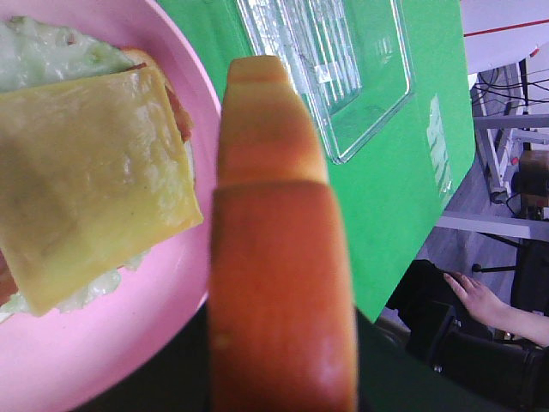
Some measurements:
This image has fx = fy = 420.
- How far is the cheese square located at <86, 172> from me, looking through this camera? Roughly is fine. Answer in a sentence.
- The cheese square located at <86, 172> has a depth from the camera of 18 cm.
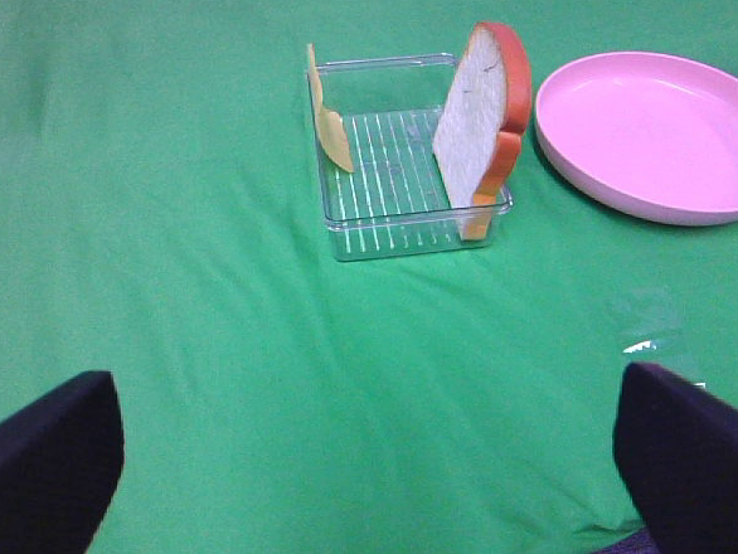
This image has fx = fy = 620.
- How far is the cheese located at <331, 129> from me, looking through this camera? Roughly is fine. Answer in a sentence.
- The cheese located at <331, 129> has a depth from the camera of 53 cm.
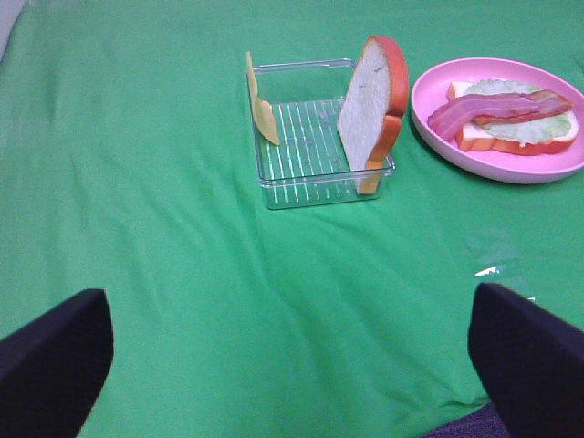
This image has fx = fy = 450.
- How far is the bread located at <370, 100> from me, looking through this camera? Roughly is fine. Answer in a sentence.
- The bread located at <370, 100> has a depth from the camera of 44 cm.
